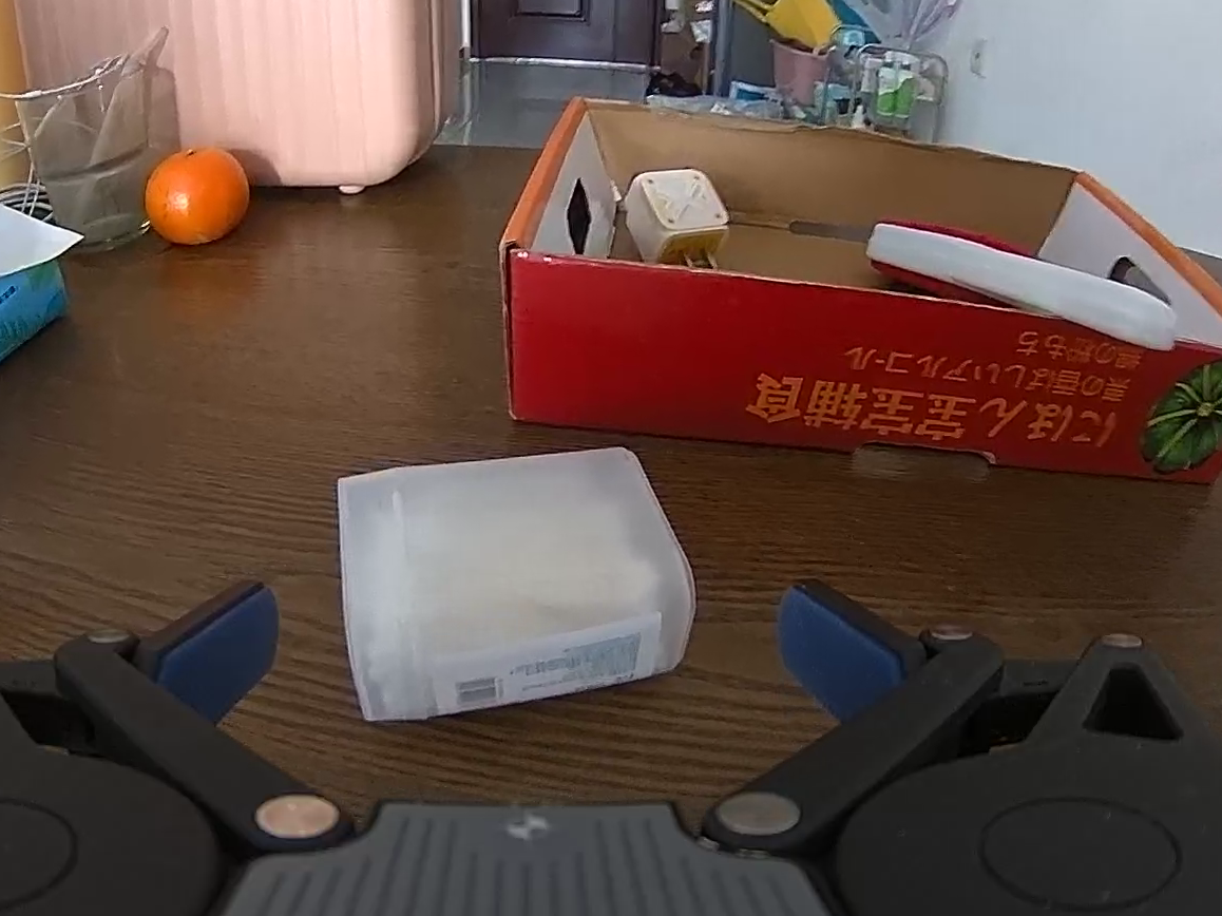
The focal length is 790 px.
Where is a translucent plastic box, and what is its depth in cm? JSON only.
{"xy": [526, 577], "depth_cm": 18.3}
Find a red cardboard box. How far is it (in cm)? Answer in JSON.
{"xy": [789, 344], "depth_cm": 25.6}
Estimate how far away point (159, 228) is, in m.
0.427
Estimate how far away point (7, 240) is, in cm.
32.4
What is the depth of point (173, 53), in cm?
44.0
